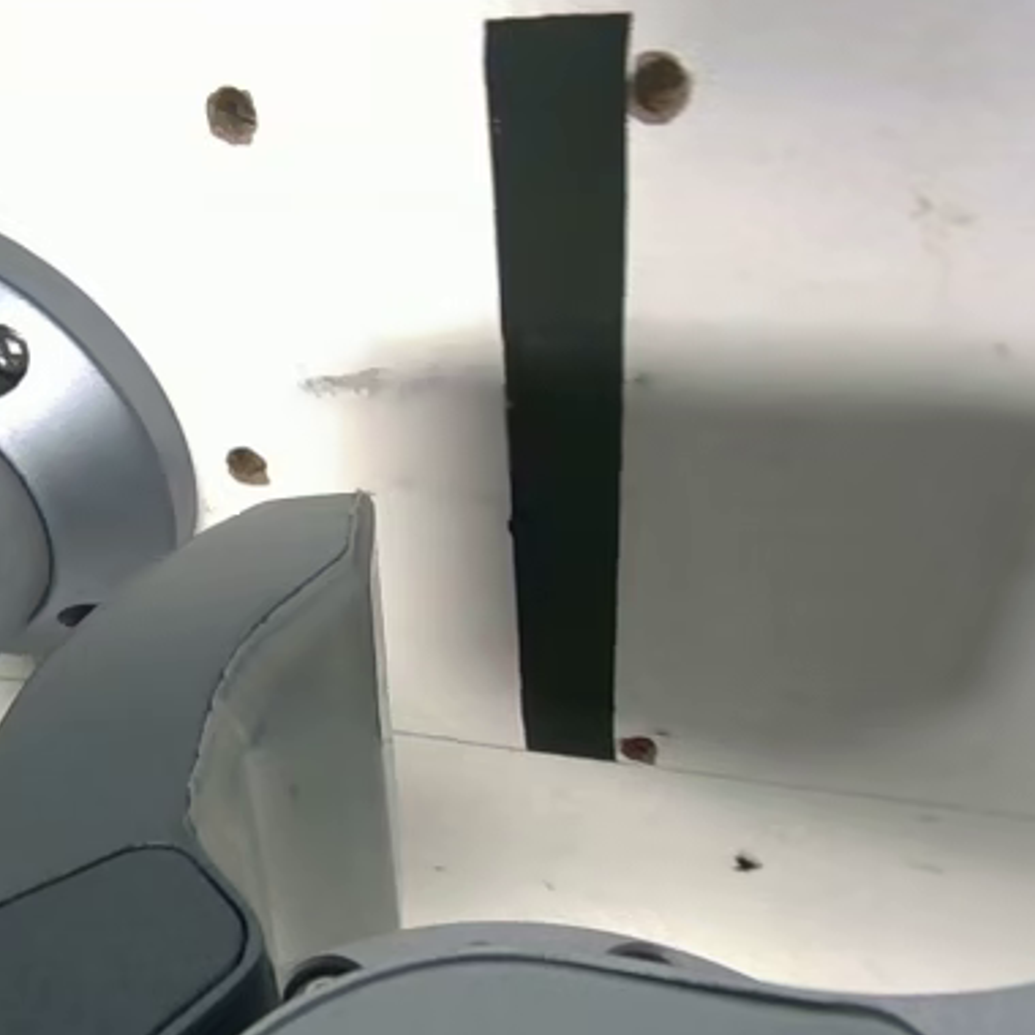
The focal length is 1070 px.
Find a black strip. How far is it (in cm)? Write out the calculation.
Pixel: (559, 385)
Opposite edges: (505, 386), (622, 386)
Size in pixels = 622 − 505 = 117 px
True size ≈ 2.0 cm
Distance = focal length × true size ÷ size in pixels = 1070 × 2.0 ÷ 117 = 18.3 cm
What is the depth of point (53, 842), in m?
0.077
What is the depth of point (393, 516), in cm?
20.9
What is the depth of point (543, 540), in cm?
20.3
